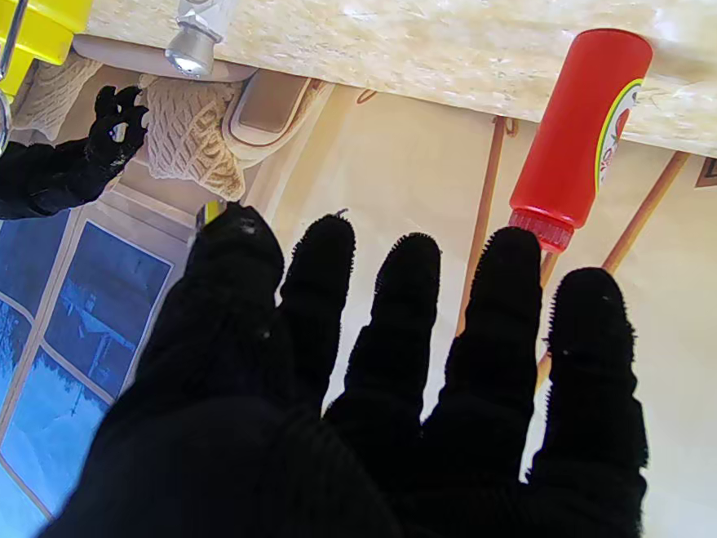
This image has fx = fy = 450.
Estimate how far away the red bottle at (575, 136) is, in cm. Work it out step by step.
Actual span ≈ 4.6 cm
Endpoints: (540, 123), (614, 152)
Apparent span = √((614 − 540)² + (152 − 123)²) = 79 px
Depth = focal length × actual span ÷ apparent span = 450 × 4.6 ÷ 79 = 26.2 cm
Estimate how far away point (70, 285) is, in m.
0.684
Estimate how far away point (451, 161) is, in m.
0.521
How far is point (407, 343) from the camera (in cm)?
12.1
